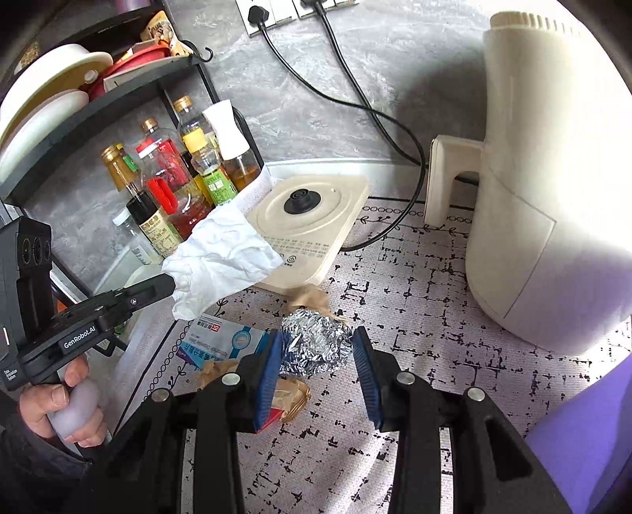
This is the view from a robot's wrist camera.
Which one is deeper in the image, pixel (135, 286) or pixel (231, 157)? pixel (231, 157)
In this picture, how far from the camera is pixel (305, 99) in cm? 30 centimetres
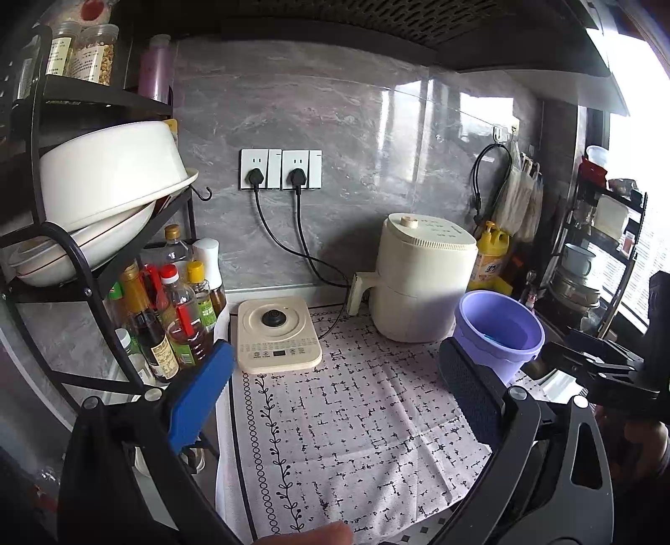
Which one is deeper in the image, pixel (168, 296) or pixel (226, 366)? pixel (168, 296)
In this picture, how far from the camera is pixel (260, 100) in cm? 43 centimetres
